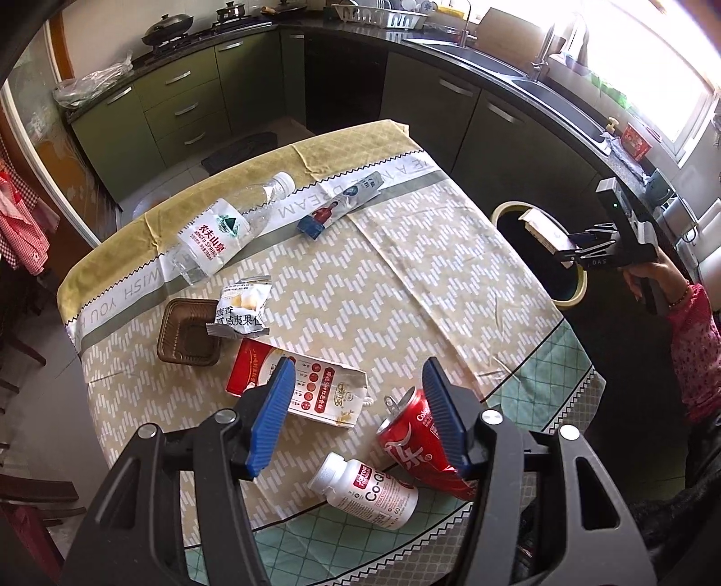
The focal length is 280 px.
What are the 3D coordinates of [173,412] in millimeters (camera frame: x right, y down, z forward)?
(-190, 120, 220)

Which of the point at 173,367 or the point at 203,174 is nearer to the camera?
the point at 173,367

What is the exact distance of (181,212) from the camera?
31.5 cm

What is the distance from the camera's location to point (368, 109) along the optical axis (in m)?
1.00

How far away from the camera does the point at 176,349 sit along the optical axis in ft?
0.80

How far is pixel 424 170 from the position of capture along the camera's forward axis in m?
0.40

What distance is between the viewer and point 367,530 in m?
0.19

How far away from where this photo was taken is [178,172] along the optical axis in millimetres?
1364

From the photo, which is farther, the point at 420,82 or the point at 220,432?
the point at 420,82

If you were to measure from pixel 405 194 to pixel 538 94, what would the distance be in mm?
957

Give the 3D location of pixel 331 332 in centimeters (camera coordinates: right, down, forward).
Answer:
(-2.6, 3.7, 27.5)

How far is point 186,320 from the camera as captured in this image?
0.859ft

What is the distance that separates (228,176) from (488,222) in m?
0.38

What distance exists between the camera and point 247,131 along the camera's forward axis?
4.911ft

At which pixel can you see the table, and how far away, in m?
(405,280), 0.307 m

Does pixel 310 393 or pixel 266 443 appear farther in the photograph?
pixel 310 393

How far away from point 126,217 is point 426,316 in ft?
6.02

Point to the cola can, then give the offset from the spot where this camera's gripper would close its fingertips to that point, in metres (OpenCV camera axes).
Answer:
(415,443), offset (0.042, 0.074, 0.050)

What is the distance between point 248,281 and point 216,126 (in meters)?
1.62
